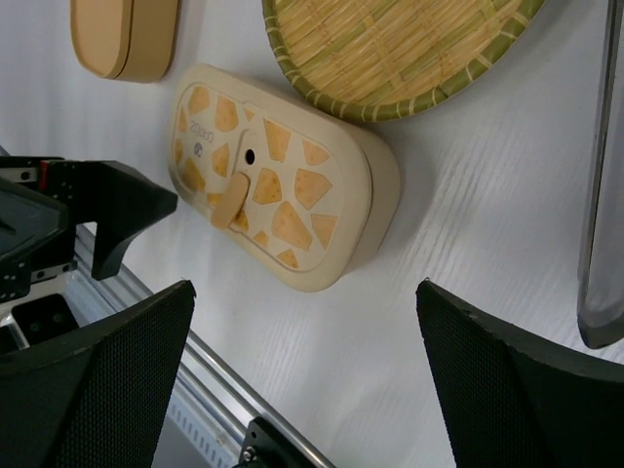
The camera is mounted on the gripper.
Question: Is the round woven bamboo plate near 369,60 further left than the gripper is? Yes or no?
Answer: no

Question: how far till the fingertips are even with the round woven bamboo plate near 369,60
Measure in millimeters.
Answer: 142

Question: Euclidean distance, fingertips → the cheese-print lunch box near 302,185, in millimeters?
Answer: 83

